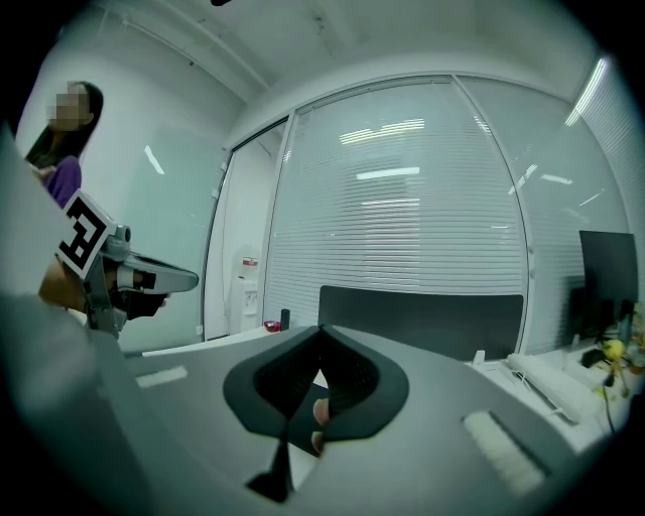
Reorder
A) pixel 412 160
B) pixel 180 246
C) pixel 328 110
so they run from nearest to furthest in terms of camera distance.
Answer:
pixel 412 160 < pixel 328 110 < pixel 180 246

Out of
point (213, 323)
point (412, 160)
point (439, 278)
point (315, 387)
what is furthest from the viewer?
point (213, 323)

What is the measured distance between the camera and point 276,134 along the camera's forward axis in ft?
7.930

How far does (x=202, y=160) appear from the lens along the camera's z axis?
123.7cm

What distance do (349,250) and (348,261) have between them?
47 mm

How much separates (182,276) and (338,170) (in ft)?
2.536

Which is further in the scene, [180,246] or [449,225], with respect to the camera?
[180,246]

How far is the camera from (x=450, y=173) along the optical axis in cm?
47.4

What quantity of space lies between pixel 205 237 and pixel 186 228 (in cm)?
21.3

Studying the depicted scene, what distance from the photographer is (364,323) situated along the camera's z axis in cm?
52.8

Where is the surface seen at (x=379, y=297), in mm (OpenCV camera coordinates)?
(212, 169, 519)

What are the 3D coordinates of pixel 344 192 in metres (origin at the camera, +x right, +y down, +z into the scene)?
(0.111, -0.276, 0.693)

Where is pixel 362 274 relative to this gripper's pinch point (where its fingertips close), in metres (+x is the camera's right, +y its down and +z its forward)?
(0.174, 0.041, 0.491)

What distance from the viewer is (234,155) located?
1566 mm

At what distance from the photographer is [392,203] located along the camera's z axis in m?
0.581

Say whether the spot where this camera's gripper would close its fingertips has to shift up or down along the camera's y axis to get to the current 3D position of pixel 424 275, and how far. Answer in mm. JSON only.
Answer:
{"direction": "down", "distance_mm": 36}

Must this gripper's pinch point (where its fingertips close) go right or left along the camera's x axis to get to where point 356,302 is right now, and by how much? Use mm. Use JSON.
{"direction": "right", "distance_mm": 142}

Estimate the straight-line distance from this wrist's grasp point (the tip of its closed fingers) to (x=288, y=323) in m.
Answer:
0.647

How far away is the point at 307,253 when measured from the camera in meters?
0.735

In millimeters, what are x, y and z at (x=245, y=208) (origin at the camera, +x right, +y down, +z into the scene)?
(-1116, -638, 2087)

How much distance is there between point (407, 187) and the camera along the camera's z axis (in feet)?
1.829

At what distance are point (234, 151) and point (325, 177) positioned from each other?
5.086 feet

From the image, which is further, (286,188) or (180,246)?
(180,246)

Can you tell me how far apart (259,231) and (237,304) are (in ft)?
3.797

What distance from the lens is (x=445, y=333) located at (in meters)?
0.390

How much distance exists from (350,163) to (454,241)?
1.911ft

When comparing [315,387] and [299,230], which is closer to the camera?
[315,387]
